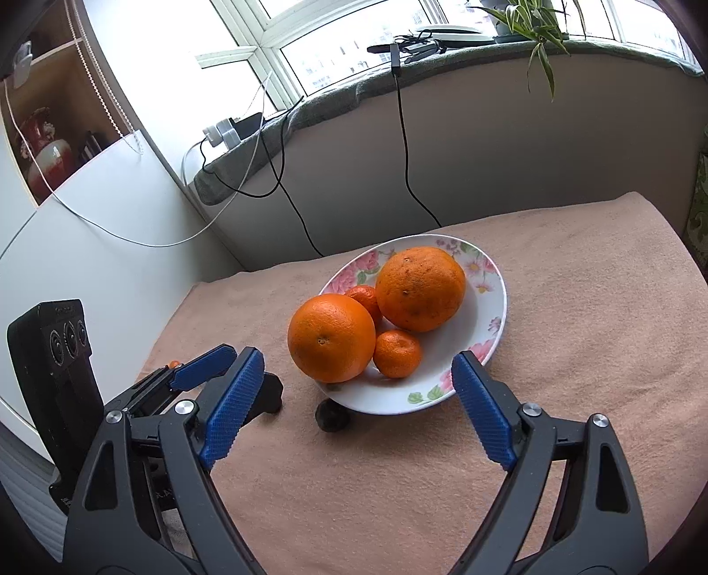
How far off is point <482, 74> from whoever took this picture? about 26.9 centimeters
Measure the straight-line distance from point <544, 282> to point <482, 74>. about 29.7 centimeters
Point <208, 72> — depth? about 63.0 centimeters
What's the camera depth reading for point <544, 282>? about 20.1 centimeters
